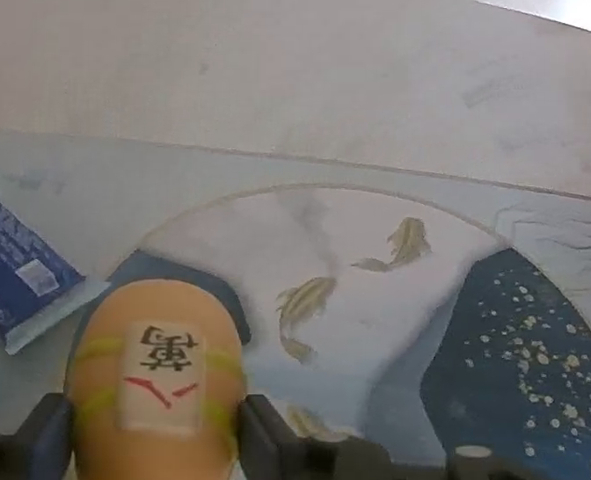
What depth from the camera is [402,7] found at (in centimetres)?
55.4

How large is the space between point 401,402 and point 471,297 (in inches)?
2.92

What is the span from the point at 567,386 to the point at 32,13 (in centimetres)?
45.7

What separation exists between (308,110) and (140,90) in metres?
0.106

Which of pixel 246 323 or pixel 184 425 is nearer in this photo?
pixel 184 425

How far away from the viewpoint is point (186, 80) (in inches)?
16.33

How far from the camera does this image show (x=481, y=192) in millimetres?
369

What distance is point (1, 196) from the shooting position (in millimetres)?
314

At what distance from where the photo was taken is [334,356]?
270mm

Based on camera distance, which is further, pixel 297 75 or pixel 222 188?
pixel 297 75

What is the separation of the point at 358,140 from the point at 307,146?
3.3 centimetres

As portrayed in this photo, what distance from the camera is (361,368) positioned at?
0.268 metres

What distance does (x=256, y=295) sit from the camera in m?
0.289

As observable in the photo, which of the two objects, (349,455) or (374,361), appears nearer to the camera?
(349,455)

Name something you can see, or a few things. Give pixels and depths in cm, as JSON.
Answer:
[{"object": "blue patterned table mat", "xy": [507, 358], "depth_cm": 28.2}]

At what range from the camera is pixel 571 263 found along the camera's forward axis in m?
0.336

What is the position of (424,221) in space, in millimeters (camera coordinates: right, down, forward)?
(68, -10, 342)

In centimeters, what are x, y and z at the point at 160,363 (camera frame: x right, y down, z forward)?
(-2.7, 2.5, 12.9)
